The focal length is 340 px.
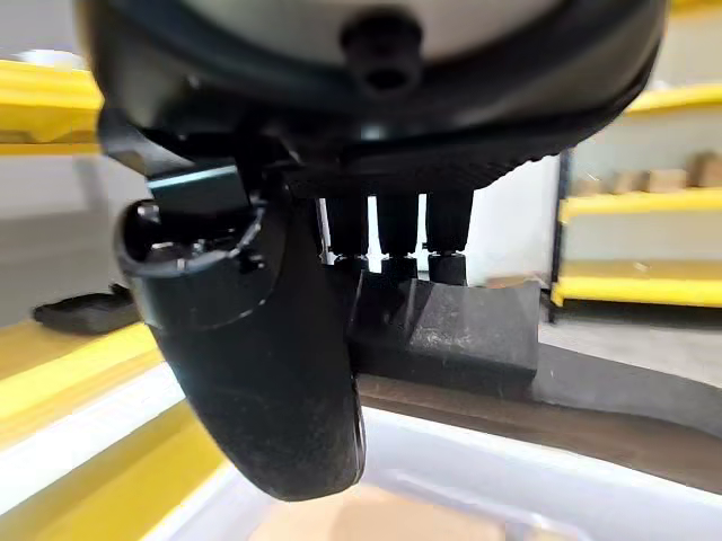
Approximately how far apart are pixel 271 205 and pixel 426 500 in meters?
0.48

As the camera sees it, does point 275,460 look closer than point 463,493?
Yes

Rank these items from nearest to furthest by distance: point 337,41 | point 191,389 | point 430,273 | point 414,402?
point 337,41
point 191,389
point 414,402
point 430,273

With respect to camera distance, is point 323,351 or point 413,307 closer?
point 323,351

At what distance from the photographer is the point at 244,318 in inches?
2.50

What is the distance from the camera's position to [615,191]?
1422mm

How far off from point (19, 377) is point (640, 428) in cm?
69.1

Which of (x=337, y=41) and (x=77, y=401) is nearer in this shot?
(x=337, y=41)

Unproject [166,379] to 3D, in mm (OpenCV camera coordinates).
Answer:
(-342, 172, 591)

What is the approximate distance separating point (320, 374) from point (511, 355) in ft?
0.16

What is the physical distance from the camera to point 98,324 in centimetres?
58.8

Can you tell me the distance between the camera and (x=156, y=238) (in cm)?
6.4

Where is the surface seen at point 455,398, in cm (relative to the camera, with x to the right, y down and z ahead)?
(2.5, 3.2, 9.1)

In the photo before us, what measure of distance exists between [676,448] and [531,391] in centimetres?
4.1

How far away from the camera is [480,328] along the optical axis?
9.3 cm

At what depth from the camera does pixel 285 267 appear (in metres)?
0.07

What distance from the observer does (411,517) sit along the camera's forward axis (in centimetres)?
40.8

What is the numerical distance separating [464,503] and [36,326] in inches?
33.05

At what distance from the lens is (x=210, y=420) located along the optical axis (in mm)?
76

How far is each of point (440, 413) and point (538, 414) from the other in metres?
0.03

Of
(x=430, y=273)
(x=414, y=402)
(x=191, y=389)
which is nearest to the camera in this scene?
(x=191, y=389)

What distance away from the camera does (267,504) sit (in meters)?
0.45

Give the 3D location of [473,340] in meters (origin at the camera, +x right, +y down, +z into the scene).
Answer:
(0.029, 0.016, 0.089)
